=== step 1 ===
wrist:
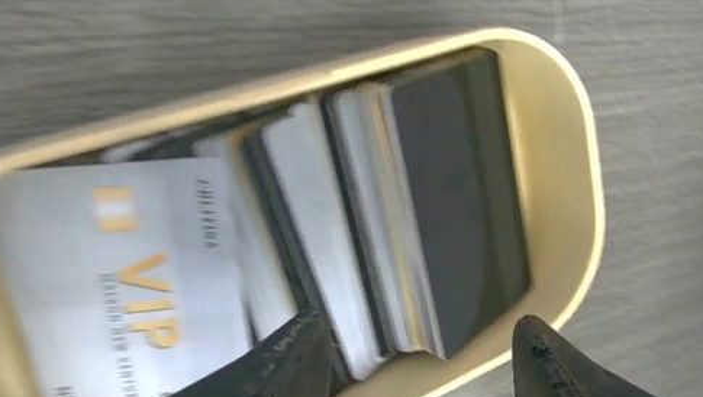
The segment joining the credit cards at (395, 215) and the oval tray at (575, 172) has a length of 6.7cm.
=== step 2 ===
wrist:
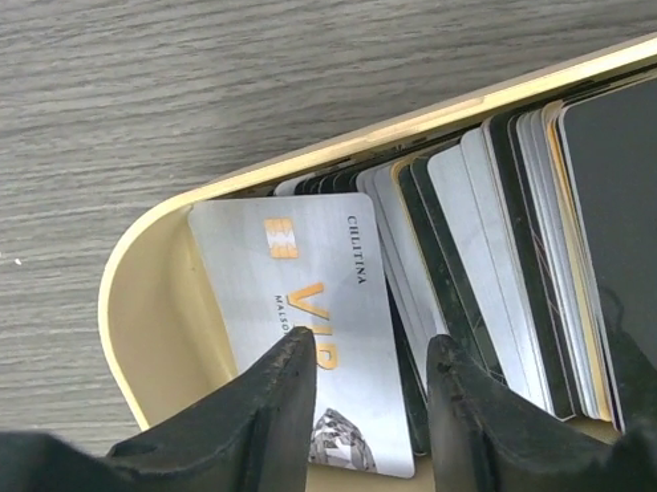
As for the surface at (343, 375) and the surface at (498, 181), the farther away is the surface at (343, 375).
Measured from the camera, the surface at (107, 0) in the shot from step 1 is 17.6cm away.
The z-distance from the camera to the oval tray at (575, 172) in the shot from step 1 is 20.2cm.
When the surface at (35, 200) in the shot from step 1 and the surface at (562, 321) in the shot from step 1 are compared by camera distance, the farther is the surface at (562, 321) in the shot from step 1.
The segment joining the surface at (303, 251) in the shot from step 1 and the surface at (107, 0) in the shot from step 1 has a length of 8.3cm.
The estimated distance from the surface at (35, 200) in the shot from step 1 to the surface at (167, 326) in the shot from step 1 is 4.4cm.
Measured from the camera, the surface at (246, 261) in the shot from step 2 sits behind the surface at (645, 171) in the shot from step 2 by 3.8cm.
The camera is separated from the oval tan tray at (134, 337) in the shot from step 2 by 15.7cm.
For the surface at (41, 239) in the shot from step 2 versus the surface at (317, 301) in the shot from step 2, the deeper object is the surface at (41, 239) in the shot from step 2.
